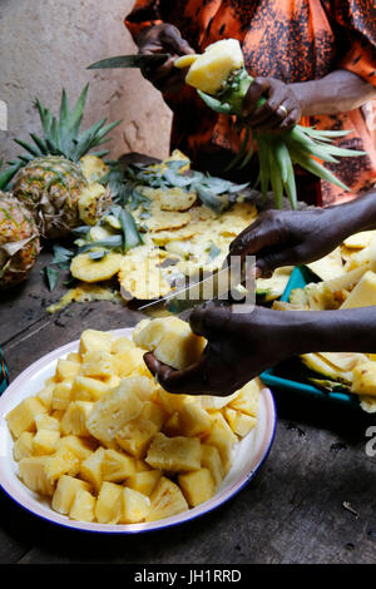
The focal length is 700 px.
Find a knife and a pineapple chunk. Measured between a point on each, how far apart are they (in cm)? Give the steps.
Knife: at (211, 290), depth ≈ 81.7 cm
Pineapple chunk: at (171, 341), depth ≈ 75.9 cm
Offset in the image plane ≈ 7.2 cm
Depth offset = 81.7 − 75.9 = 5.8 cm
Straight-line distance = √(offset in the image plane² + depth offset²) = √(7.2² + 5.8²) = 9.2 cm
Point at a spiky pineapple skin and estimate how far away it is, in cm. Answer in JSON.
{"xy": [52, 193], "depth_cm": 122.6}
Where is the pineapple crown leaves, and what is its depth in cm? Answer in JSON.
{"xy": [65, 133], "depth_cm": 137.5}
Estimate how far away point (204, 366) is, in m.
0.705
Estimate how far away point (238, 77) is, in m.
1.117
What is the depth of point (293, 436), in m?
0.849
